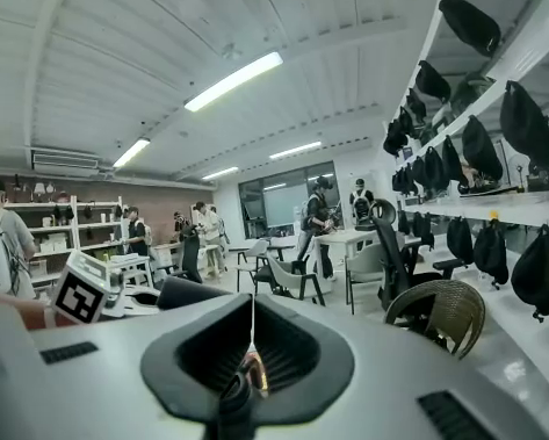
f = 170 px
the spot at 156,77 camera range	1.3 metres
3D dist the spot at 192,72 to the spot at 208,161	2.8 metres
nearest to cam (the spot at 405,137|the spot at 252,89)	The spot at 405,137
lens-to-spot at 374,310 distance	1.7 metres
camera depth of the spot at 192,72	1.5 metres
